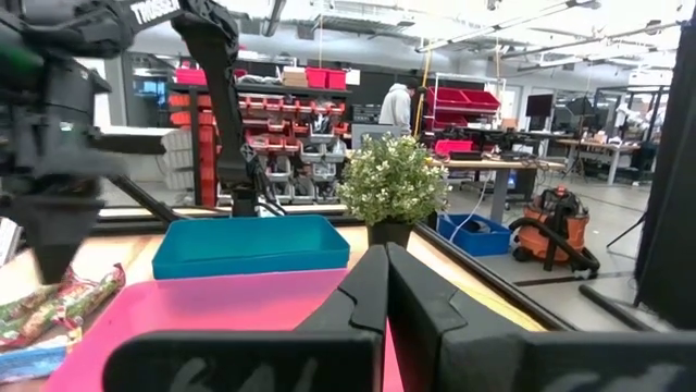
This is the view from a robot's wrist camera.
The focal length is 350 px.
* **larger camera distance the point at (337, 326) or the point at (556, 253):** the point at (556, 253)
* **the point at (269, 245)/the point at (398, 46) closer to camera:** the point at (269, 245)
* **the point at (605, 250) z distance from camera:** 9.9 ft
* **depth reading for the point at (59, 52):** 1.0 ft
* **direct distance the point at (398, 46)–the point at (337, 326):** 17.4 ft
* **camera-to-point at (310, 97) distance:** 7.6 ft
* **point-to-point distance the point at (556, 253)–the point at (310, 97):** 6.8 ft
